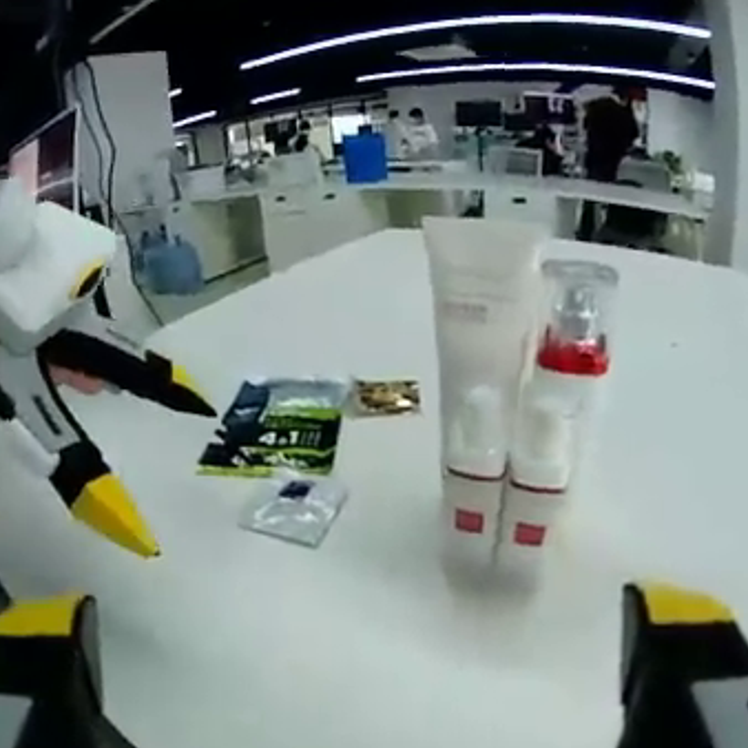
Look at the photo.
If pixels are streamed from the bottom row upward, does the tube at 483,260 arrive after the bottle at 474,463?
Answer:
Yes.
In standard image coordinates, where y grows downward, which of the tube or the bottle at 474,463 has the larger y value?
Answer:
The bottle.
